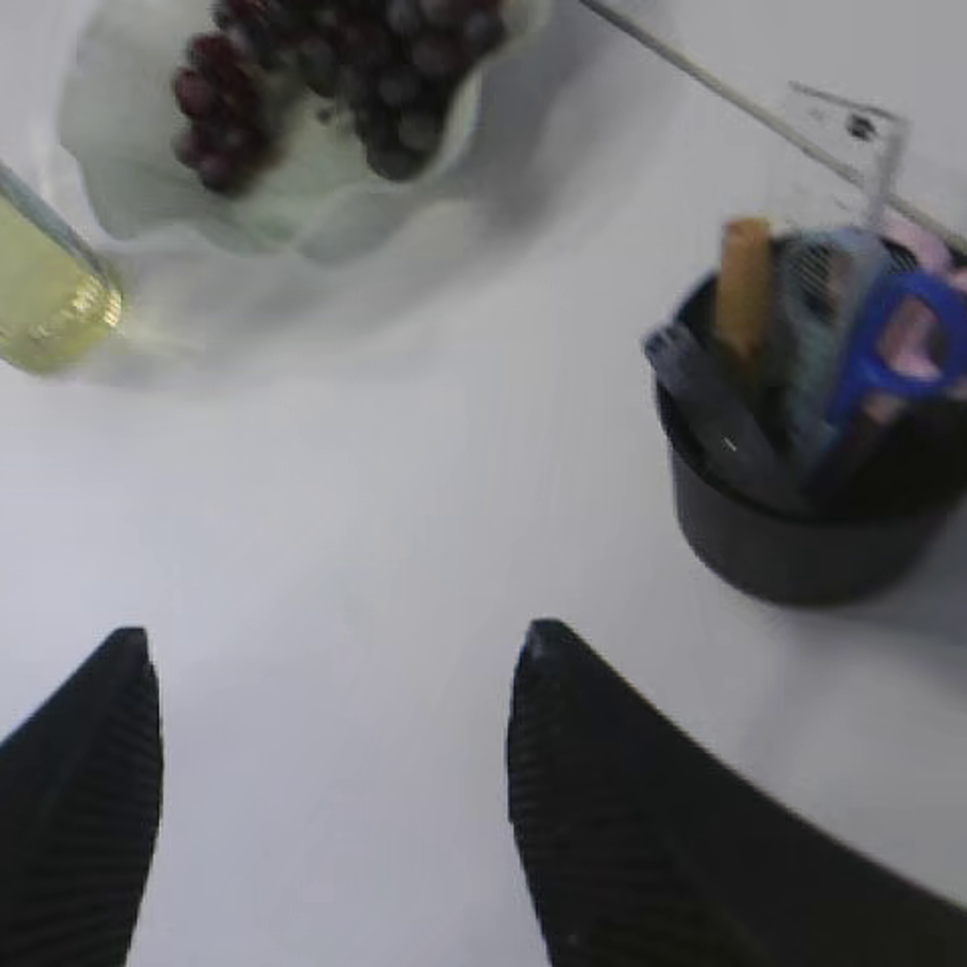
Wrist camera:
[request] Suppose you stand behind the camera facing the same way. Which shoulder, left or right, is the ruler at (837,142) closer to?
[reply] Right
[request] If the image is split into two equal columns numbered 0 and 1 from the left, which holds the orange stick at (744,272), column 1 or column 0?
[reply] Column 1
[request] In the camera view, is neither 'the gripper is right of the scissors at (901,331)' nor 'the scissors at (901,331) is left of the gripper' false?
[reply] No
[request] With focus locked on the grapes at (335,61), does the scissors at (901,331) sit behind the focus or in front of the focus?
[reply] In front of the focus
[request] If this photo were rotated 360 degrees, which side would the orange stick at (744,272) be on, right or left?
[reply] Right
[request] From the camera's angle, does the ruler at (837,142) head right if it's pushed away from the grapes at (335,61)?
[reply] Yes
